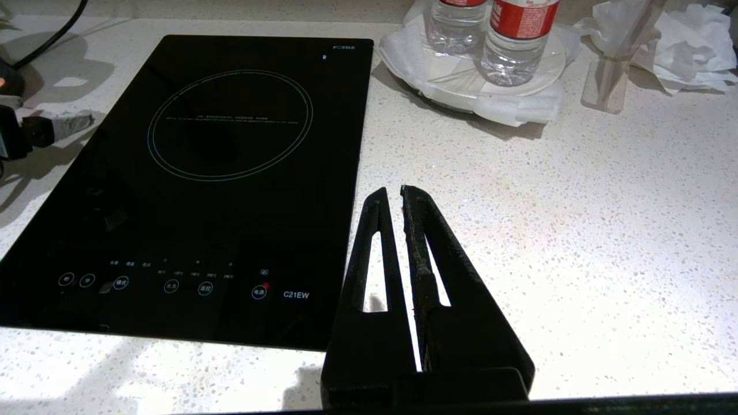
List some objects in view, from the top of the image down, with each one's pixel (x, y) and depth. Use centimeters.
1. plastic water bottle: [455, 27], 43.1 cm
2. plastic water bottle: [518, 31], 36.5 cm
3. crumpled white tissue: [690, 46], 44.3 cm
4. crumpled white tissue: [401, 51], 44.1 cm
5. round white plate: [457, 81], 42.3 cm
6. clear plastic tool: [606, 82], 46.5 cm
7. black induction cooktop: [213, 201], 36.6 cm

